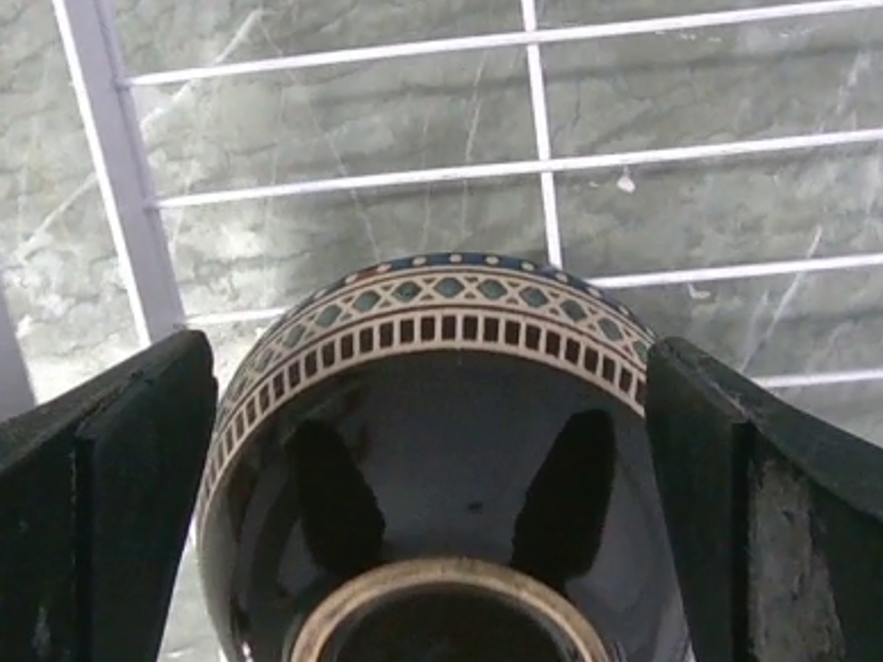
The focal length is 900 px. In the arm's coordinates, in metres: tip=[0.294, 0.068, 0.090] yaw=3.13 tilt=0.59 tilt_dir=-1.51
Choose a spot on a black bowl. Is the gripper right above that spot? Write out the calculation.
Black bowl: pixel (433, 544)
Spot straight below the gripper: (448, 322)
Offset right in the image ≈ -0.001 m
Offset up in the image ≈ -0.026 m
Image right, in the arm's axes = (cos(yaw), sin(yaw)) = (cos(3.13), sin(3.13)) = (-1.000, 0.012)
Image up, in the arm's axes = (-sin(yaw), cos(yaw)) = (-0.012, -1.000)
Move = offset right × image right + offset up × image up = -0.001 × (-1.000, 0.012) + (-0.026) × (-0.012, -1.000) = (0.001, 0.026) m
Goal = tip + move = (0.294, 0.068) + (0.001, 0.026) = (0.295, 0.094) m
Distance to move = √(0.001² + 0.026²) = 0.026 m
Lined up (within 0.02 m)? 0.026 ≥ 0.02, so no
